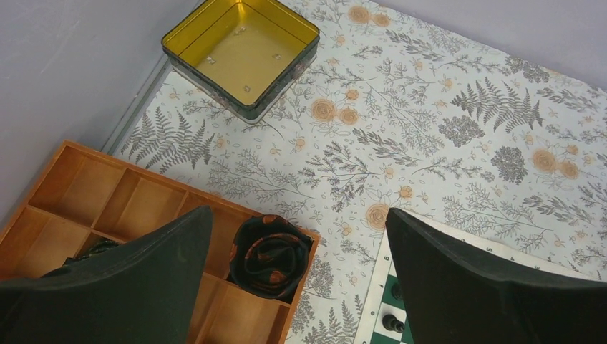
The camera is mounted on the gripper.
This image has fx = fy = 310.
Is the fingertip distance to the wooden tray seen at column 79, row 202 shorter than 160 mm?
no
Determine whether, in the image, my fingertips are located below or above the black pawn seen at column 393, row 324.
above
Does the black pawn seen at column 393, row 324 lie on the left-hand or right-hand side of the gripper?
right
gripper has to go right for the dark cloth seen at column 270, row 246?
no
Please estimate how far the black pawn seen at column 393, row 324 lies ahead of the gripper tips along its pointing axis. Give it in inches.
0.9
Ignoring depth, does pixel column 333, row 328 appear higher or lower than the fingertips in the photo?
lower
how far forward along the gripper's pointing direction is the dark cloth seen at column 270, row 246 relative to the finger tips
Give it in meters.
0.085
